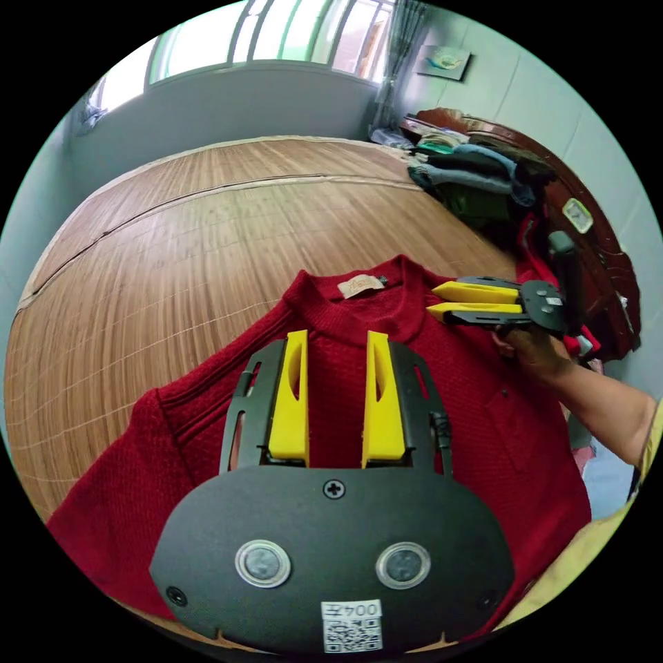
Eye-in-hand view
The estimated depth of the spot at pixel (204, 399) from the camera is 13.9 cm.
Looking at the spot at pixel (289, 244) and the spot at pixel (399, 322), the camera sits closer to the spot at pixel (399, 322).
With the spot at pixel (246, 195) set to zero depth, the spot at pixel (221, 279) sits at -10.1 cm.
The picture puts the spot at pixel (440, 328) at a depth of 22.7 cm.
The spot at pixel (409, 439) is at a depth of 6.6 cm.
